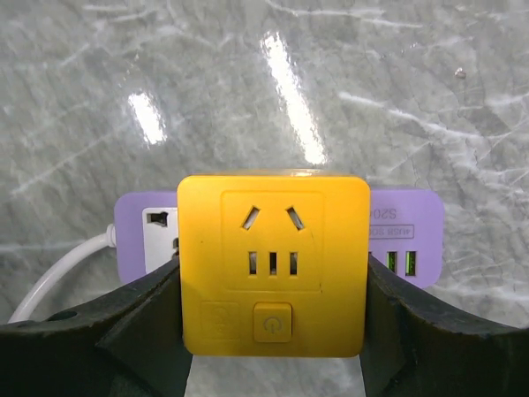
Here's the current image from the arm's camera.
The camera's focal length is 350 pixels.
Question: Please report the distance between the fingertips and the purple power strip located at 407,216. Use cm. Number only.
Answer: 6.4

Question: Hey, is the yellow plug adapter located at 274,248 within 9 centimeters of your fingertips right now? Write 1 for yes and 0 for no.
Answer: 1

